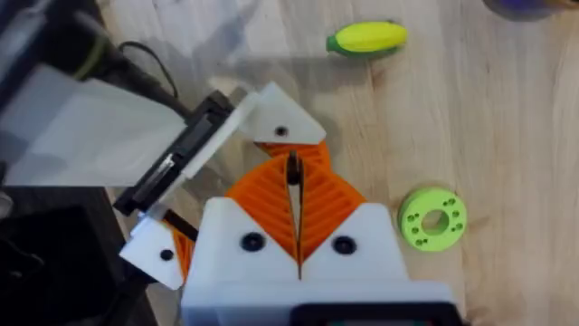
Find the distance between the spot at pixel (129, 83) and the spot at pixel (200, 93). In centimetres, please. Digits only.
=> 18.3
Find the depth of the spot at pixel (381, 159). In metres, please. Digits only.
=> 0.432
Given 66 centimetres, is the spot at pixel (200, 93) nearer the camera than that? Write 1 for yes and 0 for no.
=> 1
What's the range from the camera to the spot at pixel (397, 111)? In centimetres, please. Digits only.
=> 41.7
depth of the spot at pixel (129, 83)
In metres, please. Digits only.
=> 0.216
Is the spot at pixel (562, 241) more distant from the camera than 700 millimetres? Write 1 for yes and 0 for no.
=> 0
